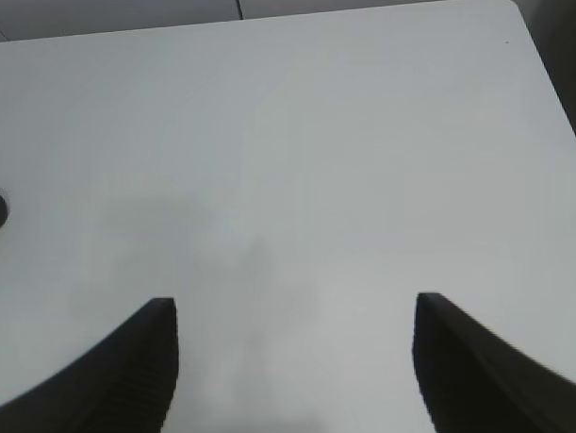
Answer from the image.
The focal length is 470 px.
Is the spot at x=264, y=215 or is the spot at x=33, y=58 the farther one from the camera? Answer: spot at x=33, y=58
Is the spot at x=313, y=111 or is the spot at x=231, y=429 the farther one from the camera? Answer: spot at x=313, y=111
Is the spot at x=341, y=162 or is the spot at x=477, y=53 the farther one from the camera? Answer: spot at x=477, y=53
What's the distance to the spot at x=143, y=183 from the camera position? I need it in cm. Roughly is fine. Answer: 47
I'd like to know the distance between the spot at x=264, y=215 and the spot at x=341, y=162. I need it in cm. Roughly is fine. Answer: 10
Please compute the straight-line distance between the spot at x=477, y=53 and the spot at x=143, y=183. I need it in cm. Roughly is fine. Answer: 40
